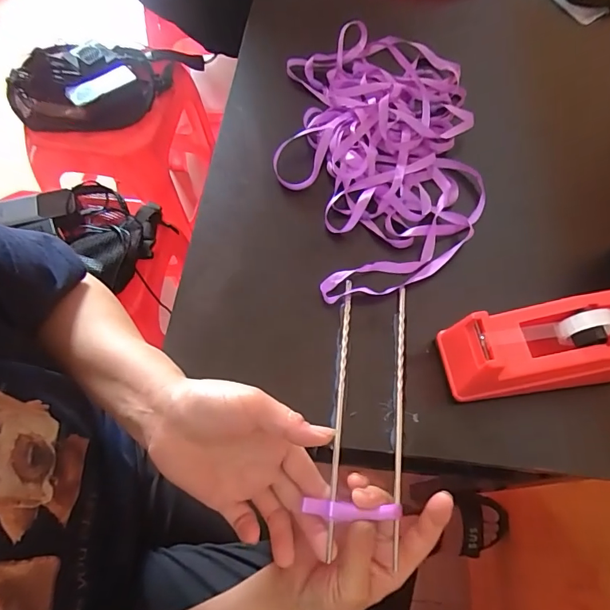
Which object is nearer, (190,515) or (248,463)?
(248,463)

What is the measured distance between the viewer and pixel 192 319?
0.391m

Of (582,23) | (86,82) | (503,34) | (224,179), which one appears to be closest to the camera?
(224,179)

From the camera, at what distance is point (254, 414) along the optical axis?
0.962 feet

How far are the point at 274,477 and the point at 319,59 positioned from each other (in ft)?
1.535

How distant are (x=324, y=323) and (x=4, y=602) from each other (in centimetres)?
28.4

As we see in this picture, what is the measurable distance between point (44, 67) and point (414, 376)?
3.111ft

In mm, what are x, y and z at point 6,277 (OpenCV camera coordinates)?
(-205, -19, 305)

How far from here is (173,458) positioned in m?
0.301

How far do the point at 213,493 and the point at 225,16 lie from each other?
1062 millimetres

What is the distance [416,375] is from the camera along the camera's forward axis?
37.6cm

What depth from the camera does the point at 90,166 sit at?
927mm

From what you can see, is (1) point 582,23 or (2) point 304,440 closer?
(2) point 304,440

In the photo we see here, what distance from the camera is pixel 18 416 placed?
29.4 cm

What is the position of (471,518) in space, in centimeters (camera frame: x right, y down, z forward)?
(31.4, 40.2, 83.8)

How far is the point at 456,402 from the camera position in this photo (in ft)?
1.223

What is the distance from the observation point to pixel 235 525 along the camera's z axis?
32.4 centimetres

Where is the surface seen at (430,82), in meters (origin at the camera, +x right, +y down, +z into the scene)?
(0.149, -0.265, 0.532)

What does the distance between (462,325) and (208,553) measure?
343 millimetres

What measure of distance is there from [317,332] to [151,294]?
439 mm

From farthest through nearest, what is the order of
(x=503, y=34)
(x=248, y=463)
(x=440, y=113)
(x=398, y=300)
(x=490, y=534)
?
(x=490, y=534)
(x=503, y=34)
(x=440, y=113)
(x=398, y=300)
(x=248, y=463)

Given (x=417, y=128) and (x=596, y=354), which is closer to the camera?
(x=596, y=354)

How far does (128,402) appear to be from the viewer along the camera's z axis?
1.067ft
